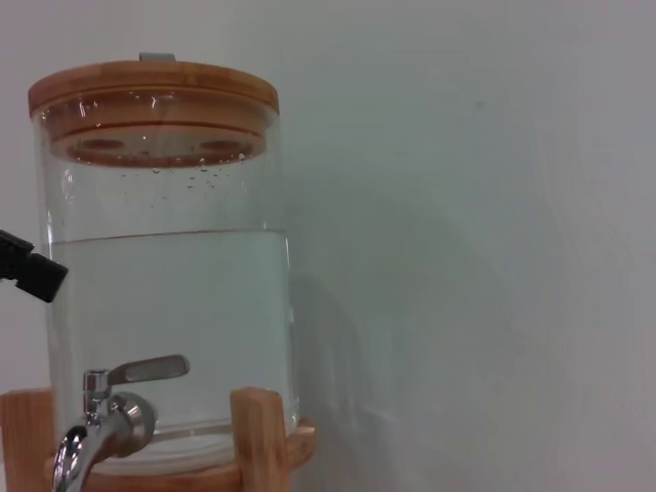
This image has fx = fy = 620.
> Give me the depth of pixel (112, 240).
Approx. 0.338 m
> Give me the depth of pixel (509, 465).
Approx. 0.423 m
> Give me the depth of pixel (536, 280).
Approx. 0.408 m
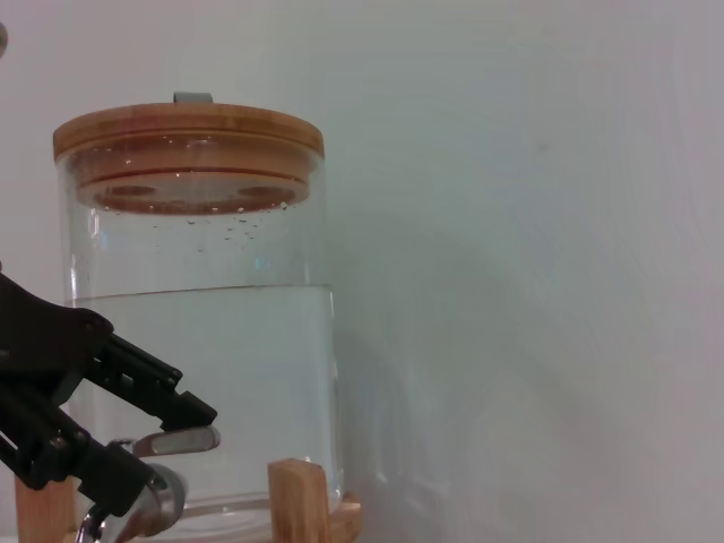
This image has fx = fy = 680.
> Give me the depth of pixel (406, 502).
Approx. 0.483 m
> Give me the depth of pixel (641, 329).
Approx. 0.396 m
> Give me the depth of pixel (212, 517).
Approx. 0.340 m
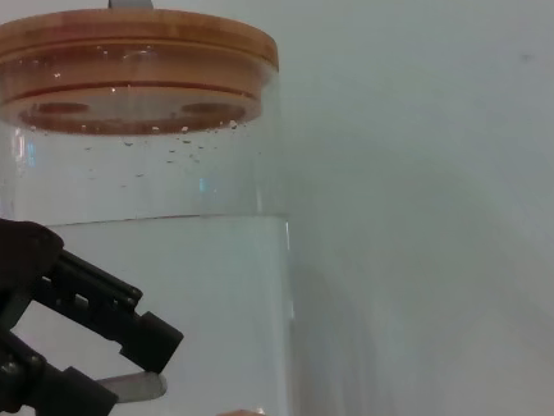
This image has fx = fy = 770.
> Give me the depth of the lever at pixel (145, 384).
Approx. 0.305 m
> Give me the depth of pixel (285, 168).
Approx. 0.517 m
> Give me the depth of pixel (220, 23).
Approx. 0.362 m
